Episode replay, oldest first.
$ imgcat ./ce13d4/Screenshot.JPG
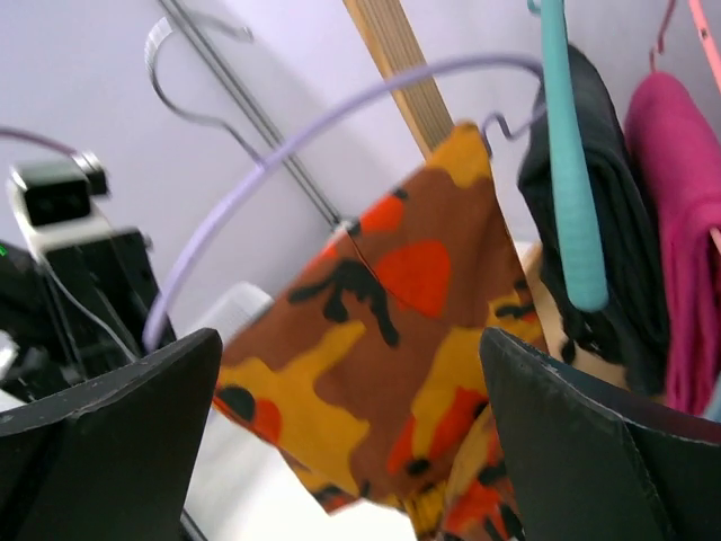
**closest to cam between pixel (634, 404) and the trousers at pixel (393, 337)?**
pixel (634, 404)

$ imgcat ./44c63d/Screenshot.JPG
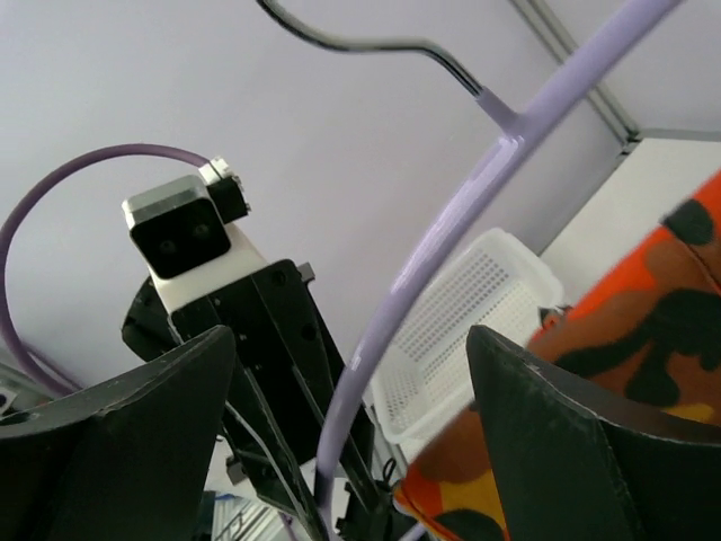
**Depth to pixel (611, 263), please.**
67.2 centimeters

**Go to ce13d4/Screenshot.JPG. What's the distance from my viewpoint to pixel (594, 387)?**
9.1 centimeters

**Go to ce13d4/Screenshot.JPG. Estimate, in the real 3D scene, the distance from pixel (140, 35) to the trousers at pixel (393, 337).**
81.7 centimeters

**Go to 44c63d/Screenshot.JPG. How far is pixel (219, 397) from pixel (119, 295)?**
71.4 centimeters

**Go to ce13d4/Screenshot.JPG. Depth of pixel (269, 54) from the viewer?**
83.6 centimeters

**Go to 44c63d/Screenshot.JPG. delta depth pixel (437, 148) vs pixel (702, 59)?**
20.1 centimeters

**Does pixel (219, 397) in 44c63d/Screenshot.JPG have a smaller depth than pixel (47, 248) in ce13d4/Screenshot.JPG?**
yes

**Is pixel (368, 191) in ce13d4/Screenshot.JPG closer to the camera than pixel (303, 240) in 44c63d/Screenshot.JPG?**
no

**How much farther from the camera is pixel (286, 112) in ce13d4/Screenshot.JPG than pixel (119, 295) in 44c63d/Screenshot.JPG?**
20.7 centimeters

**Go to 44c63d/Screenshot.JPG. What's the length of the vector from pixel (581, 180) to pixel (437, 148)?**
31.4 centimeters

